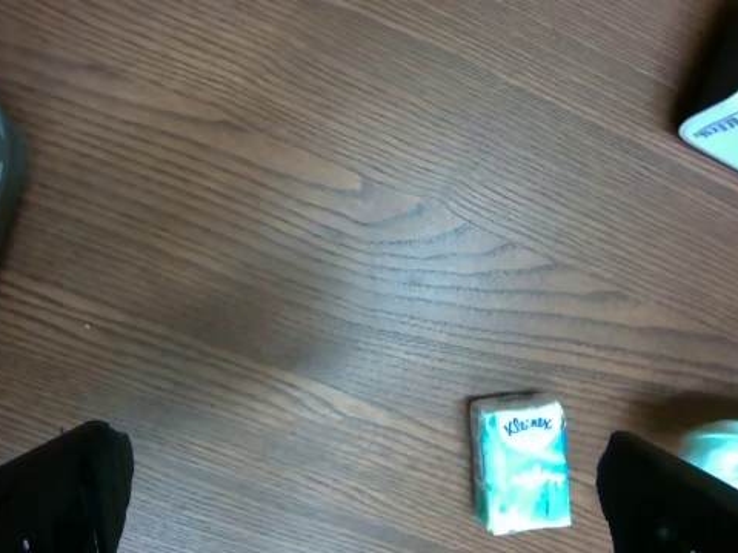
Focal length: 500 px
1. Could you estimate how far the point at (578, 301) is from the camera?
13in
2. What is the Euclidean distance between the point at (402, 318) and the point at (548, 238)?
4in
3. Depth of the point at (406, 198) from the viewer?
12in
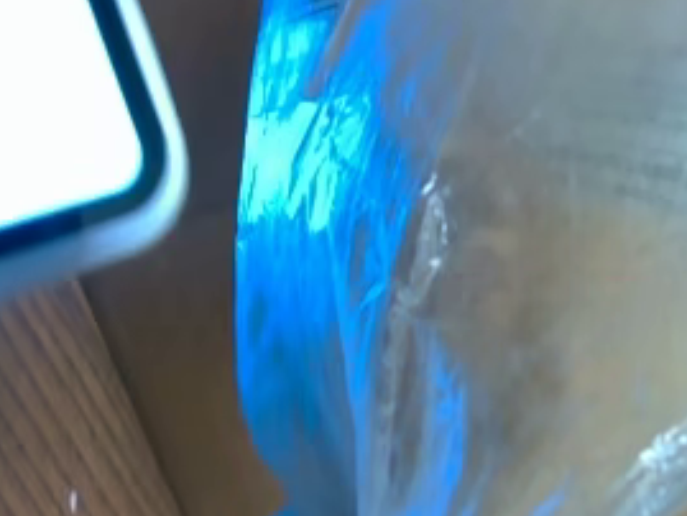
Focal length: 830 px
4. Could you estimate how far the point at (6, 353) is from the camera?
10in
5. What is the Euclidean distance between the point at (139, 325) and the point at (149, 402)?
1in
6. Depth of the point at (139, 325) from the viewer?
11in
